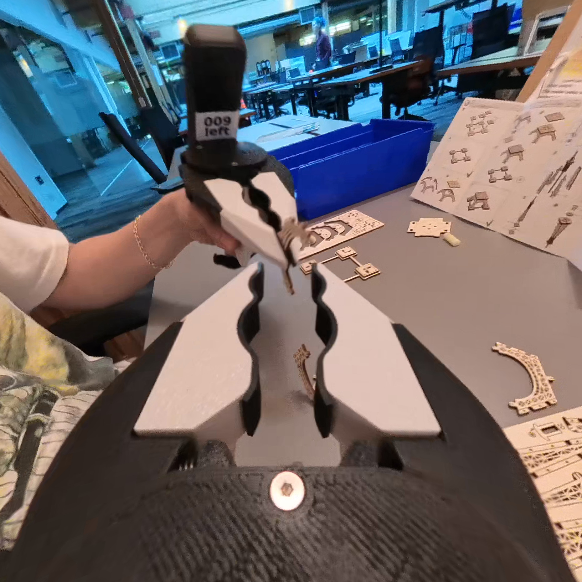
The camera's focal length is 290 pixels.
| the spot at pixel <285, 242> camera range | 197 millimeters |
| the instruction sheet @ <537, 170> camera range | 361 millimeters |
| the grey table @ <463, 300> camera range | 311 millimeters |
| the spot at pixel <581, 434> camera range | 193 millimeters |
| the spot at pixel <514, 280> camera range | 319 millimeters |
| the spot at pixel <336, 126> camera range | 1166 millimeters |
